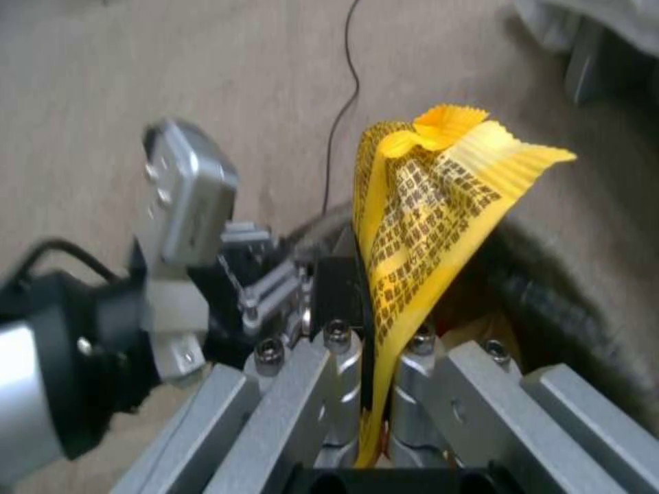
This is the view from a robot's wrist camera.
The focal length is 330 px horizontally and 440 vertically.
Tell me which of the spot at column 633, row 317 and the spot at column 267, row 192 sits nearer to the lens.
The spot at column 633, row 317

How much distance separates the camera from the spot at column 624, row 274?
Approx. 50.0 centimeters

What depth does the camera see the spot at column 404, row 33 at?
Approx. 85.6 centimeters

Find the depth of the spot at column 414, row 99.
Approx. 75.3 centimeters

